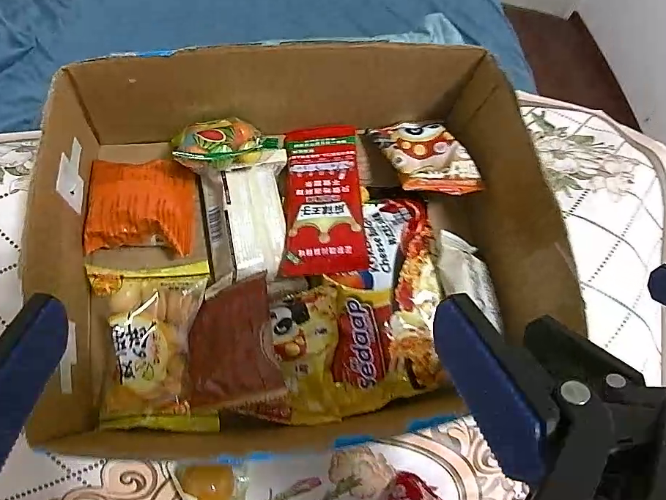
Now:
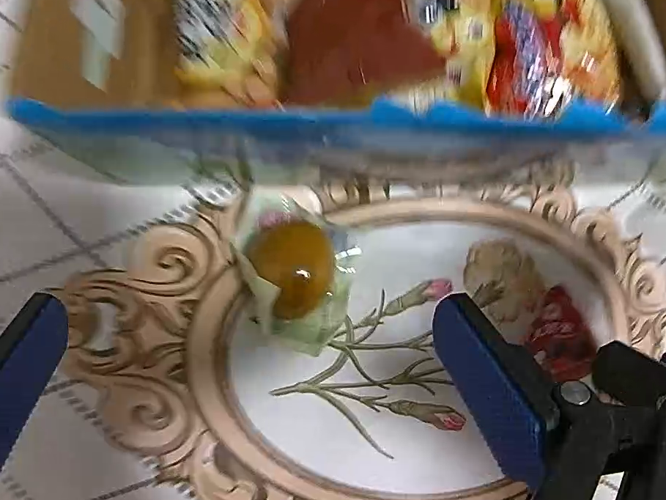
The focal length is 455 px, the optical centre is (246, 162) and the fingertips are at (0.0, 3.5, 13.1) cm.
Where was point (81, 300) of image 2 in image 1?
out of view
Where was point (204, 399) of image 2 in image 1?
out of view
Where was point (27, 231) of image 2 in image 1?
[32, 464]
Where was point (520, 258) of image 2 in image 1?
[373, 457]
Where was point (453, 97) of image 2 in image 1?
[302, 382]
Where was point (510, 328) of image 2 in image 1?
out of view
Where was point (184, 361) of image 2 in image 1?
out of view
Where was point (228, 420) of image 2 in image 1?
out of view
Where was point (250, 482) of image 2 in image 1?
out of view
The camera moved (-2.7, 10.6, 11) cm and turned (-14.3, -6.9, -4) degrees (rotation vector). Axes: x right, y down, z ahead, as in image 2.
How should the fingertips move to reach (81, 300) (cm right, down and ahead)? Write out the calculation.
Match in image 1: out of view, so can't triangulate
Depth by eye ≈ 19.9 cm
Right of the camera ≈ -7.8 cm
Down from the camera ≈ 6.5 cm
Offset = (right, down, depth) - fingertips = (-7.8, 6.5, 19.9) - (0.0, 3.5, 13.1) = (-7.8, 3.0, 6.8) cm
Between the fingers? no
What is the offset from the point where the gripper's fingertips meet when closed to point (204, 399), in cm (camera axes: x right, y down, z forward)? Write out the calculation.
Match in image 1: out of view, so can't triangulate
Depth by eye ≈ 18.6 cm
Right of the camera ≈ -1.9 cm
Down from the camera ≈ 10.8 cm
Offset = (right, down, depth) - fingertips = (-1.9, 10.8, 18.6) - (0.0, 3.5, 13.1) = (-1.9, 7.3, 5.5) cm
Between the fingers? no
